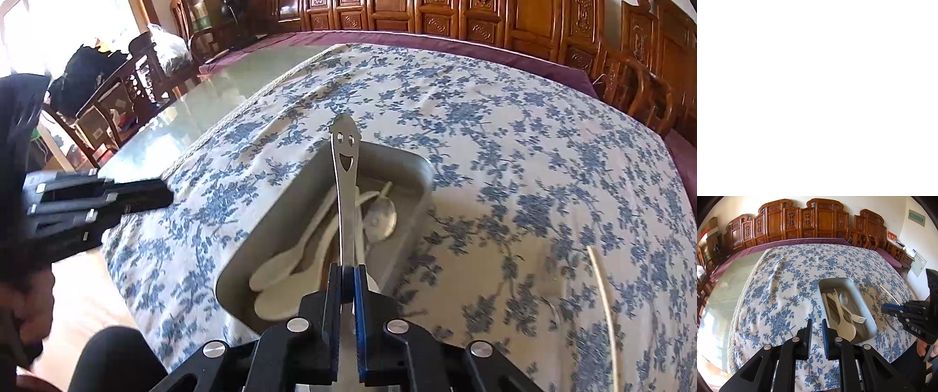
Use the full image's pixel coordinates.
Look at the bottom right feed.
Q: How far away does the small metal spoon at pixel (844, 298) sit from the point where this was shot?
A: 29.5 centimeters from the camera.
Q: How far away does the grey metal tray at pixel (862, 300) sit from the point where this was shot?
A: 24.9 centimeters from the camera.
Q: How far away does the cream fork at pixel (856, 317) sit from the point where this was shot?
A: 25.9 centimeters from the camera.
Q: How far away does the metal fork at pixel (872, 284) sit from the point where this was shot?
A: 37.6 centimeters from the camera.
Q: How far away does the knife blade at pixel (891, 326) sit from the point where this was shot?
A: 24.7 centimeters from the camera.
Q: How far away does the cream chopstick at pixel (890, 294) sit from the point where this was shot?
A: 34.3 centimeters from the camera.
